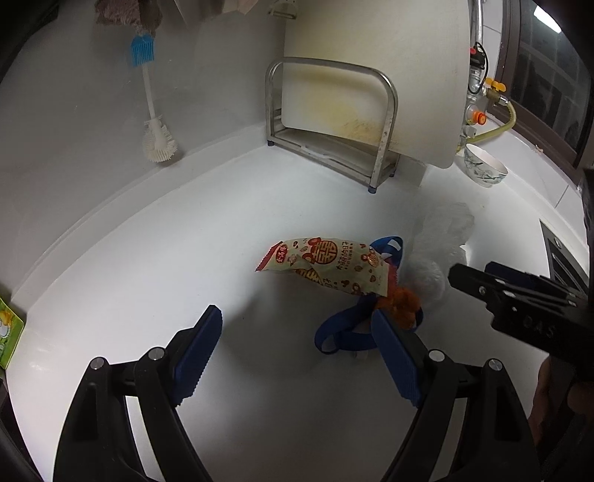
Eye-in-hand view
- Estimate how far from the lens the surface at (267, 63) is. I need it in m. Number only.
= 0.284
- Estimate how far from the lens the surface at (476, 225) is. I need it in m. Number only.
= 0.279
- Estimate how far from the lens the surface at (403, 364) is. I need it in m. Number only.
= 0.072
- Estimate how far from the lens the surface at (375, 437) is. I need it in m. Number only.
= 0.121
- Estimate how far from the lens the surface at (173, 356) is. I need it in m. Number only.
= 0.070
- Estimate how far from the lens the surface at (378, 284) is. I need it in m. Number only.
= 0.168
